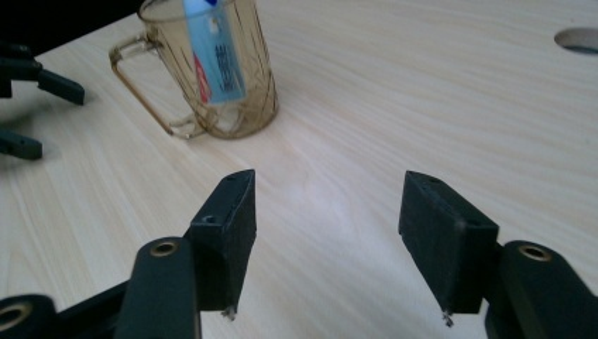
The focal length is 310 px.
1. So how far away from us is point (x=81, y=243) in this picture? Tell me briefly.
Roughly 8.3 inches from the viewpoint.
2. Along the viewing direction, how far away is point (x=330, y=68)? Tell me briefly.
It's about 11.8 inches away.
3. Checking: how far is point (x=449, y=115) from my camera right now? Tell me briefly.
Estimated at 9.2 inches.
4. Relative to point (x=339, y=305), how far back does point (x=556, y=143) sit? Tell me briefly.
Just about 1.7 inches.
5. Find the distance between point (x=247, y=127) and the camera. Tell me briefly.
Maybe 9.8 inches.
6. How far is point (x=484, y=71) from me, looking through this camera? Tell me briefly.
Looks like 10.3 inches.
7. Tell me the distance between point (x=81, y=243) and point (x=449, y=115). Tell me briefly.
Around 11.2 inches.
